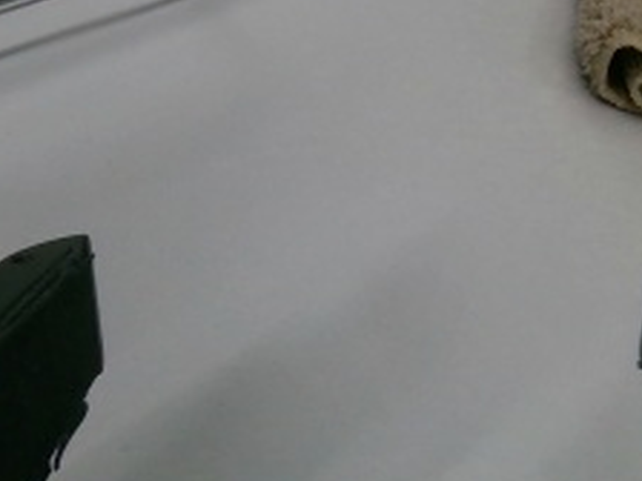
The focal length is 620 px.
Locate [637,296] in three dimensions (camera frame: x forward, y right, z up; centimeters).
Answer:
(16.6, 8.4, -1.5)

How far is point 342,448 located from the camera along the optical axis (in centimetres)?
13.4

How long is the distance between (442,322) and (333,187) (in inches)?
1.87

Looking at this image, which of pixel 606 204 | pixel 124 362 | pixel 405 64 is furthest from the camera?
pixel 405 64

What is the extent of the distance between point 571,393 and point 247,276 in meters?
0.082

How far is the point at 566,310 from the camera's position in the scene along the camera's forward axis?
161 millimetres

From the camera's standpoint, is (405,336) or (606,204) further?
(606,204)

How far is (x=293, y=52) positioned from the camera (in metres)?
0.202

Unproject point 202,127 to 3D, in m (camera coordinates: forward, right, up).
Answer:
(0.179, -0.035, 0.033)

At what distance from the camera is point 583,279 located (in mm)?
167

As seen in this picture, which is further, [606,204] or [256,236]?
[606,204]

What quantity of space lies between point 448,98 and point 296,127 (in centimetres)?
5.2

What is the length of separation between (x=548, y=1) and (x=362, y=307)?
0.157 m

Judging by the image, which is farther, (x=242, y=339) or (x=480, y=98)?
(x=480, y=98)

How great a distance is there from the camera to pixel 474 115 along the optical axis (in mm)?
196

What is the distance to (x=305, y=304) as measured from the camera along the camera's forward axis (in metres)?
0.152

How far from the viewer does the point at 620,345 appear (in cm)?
15.8

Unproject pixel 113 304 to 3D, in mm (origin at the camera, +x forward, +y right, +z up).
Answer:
(145, -49, -15)

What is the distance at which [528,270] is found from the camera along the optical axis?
166 mm

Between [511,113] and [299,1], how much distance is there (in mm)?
83

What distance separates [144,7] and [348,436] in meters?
0.153

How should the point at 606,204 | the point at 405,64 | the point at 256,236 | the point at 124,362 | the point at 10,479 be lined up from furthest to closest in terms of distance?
the point at 405,64, the point at 606,204, the point at 256,236, the point at 124,362, the point at 10,479

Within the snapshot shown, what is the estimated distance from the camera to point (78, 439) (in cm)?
12.8
